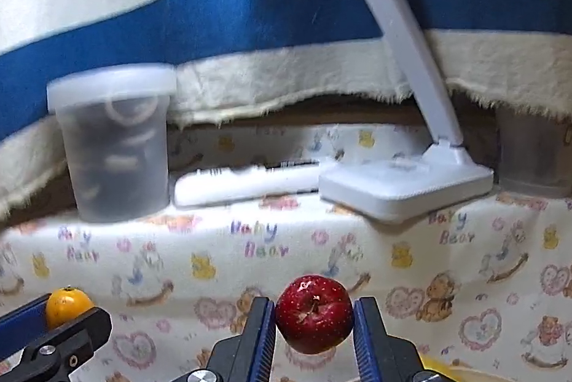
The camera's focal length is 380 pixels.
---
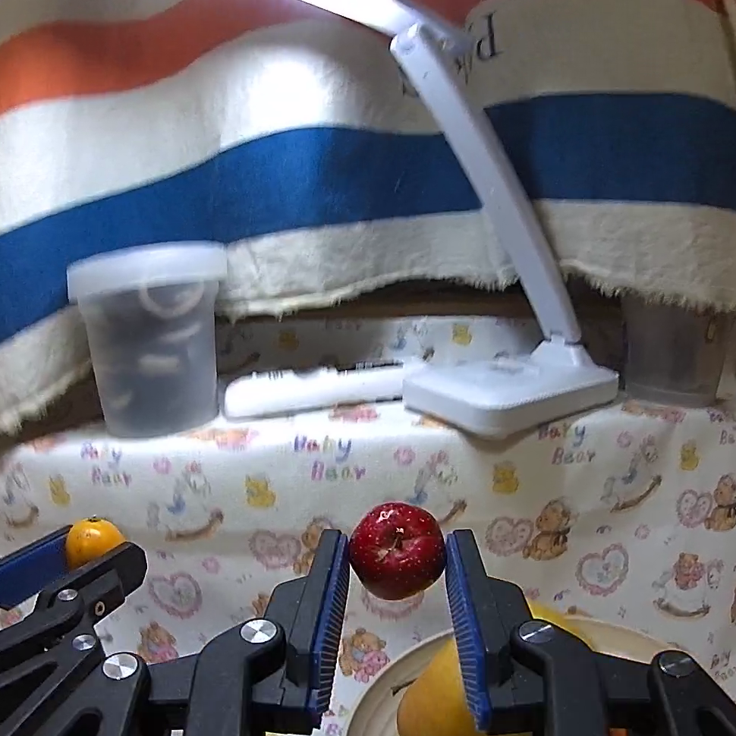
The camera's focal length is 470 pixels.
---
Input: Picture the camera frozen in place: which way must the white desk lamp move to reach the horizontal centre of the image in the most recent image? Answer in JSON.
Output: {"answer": "left"}
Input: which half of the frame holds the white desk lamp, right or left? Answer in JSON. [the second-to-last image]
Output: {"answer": "right"}
